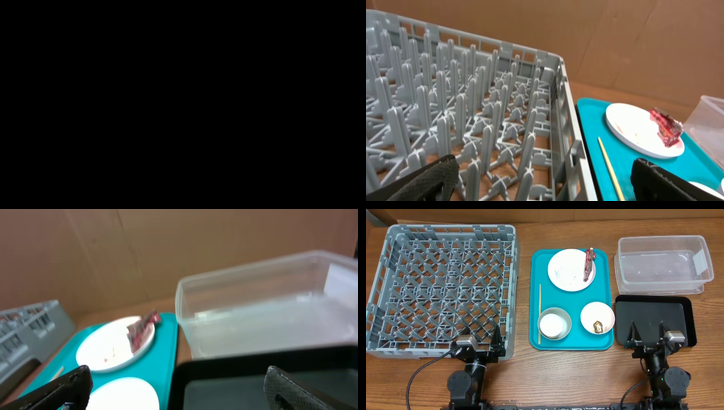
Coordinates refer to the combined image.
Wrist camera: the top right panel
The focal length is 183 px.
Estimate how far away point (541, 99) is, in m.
0.420
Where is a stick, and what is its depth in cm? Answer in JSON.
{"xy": [609, 168], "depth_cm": 32.2}
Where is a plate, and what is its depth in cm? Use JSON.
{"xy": [634, 131], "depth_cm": 43.9}
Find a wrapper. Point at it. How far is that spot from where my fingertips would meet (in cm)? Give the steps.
Where the fingertips would meet: at (543, 164), depth ≈ 9.5 cm
Wrapper: at (666, 125), depth ≈ 44.3 cm
Ahead = object depth − fingertip depth = 44.3 − 9.5 = 34.8 cm
Right of the fingertips ≈ 29.8 cm
Down from the fingertips ≈ 2.8 cm
Distance = √(ahead² + right² + down²) = √(34.8² + 29.8² + 2.8²) = 45.9 cm
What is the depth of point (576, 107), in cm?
48.0
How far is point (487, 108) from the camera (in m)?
0.351
